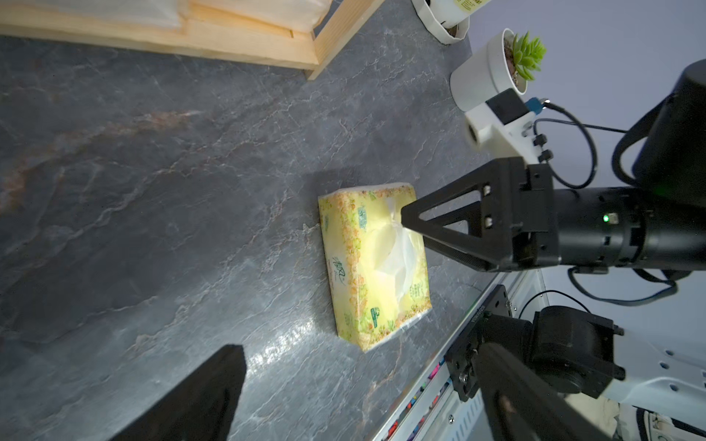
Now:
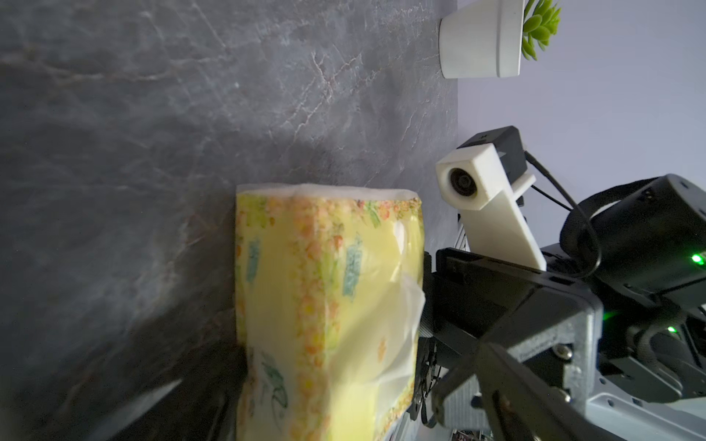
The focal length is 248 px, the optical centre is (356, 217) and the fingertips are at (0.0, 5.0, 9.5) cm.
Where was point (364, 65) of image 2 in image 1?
[374, 119]
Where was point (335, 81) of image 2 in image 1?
[354, 130]
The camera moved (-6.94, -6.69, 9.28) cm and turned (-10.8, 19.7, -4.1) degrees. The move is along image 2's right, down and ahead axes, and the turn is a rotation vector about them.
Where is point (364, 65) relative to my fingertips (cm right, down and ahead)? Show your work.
Same point in image 1: (374, 119)
Lens distortion: small
Corrected for the turn = (374, 119) rotated by (10.8, -19.7, 4.1) degrees = (294, 54)
Parallax in x = 294 - 364 = -70 px
Pixels from centre = 294 - 356 = -62 px
Depth = (focal length * move right - pixels from centre * move ahead) / parallax = (248 * (-6.94) - (-62) * 9.28) / (-70) = (-1721.12 - (-575.36)) / (-70) = -1145.76 / (-70) = 16.4 cm
Right of the camera: about 0.6 cm
Down from the camera: about -9.5 cm
Offset = (right, down, depth) - fingertips = (0.6, -9.5, 16.4) - (0.0, 5.0, 9.5) = (0.6, -14.5, 6.9) cm
Between the fingers? no
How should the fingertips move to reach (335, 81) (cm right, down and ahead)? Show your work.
Same point in image 1: (354, 130)
Lens distortion: small
Corrected for the turn = (354, 130) rotated by (10.8, -19.7, 4.1) degrees = (270, 62)
Parallax in x = 270 - 335 = -65 px
Pixels from centre = 270 - 356 = -86 px
Depth = (focal length * move right - pixels from centre * move ahead) / parallax = (248 * (-6.94) - (-86) * 9.28) / (-65) = (-1721.12 - (-798.08)) / (-65) = -923.04 / (-65) = 14.2 cm
Right of the camera: about -1.2 cm
Down from the camera: about -7.3 cm
Offset = (right, down, depth) - fingertips = (-1.2, -7.3, 14.2) - (0.0, 5.0, 9.5) = (-1.2, -12.3, 4.7) cm
Between the fingers? no
